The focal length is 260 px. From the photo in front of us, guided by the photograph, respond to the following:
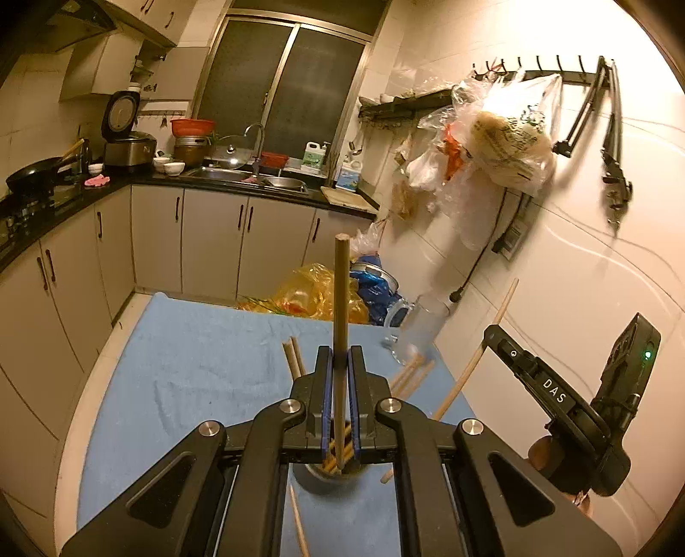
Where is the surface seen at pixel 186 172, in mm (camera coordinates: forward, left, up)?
(1243, 900, 663)

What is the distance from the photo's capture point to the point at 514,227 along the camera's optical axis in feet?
1.858

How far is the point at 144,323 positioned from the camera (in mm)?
412

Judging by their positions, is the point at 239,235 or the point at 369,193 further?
the point at 369,193

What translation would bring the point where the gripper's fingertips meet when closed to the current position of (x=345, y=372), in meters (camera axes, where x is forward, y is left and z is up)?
(-0.016, -0.003, -0.004)

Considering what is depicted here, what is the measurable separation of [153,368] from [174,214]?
1.148m

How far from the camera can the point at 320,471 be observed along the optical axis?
236mm

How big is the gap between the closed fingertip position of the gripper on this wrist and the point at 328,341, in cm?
43.8

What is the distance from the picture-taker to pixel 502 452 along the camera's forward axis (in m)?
0.050

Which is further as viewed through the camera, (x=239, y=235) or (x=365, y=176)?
(x=365, y=176)

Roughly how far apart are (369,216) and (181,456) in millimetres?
1453

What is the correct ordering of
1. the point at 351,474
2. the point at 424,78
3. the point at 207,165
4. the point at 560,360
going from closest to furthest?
the point at 351,474, the point at 560,360, the point at 424,78, the point at 207,165

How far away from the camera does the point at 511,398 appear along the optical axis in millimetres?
506

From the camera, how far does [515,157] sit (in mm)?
426

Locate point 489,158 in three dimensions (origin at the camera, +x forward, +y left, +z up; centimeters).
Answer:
(48.1, -34.2, 29.0)

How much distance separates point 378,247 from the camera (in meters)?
1.340

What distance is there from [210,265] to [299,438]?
1.536m

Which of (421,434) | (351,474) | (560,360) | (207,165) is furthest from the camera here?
(207,165)

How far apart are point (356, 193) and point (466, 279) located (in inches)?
47.43

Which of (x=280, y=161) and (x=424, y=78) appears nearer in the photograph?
(x=424, y=78)

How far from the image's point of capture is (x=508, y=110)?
387 millimetres

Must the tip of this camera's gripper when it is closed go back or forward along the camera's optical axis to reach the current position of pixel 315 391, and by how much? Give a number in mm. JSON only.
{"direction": "back", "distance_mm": 44}

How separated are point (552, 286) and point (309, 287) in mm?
680

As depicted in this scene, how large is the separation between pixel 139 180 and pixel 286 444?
1549mm

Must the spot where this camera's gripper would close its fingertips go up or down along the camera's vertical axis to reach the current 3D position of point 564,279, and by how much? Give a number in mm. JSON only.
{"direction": "up", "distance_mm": 49}

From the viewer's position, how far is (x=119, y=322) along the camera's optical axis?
112.8cm

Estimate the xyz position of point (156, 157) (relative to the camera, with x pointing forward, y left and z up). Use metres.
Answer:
(1.217, 1.166, 0.811)
